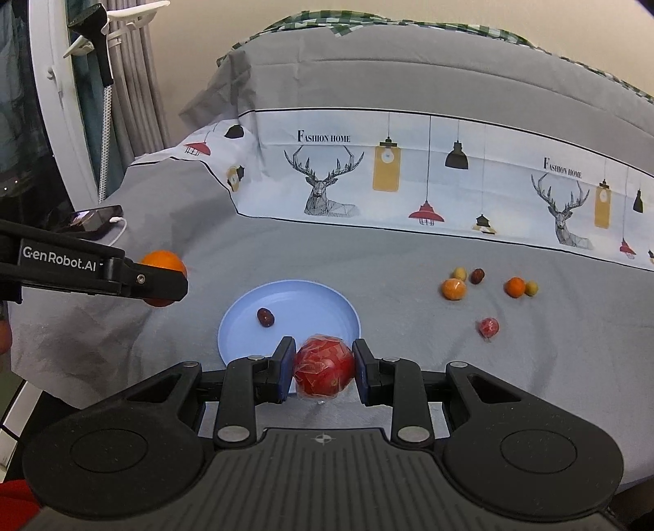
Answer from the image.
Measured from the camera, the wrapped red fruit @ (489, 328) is 0.402 m away.
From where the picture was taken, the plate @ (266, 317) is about 0.438 m away.
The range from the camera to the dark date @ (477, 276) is 0.493 m.
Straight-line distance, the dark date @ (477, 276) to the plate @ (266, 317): 0.364 m.
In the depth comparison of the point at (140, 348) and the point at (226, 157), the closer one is the point at (140, 348).
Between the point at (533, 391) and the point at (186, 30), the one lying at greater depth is the point at (186, 30).
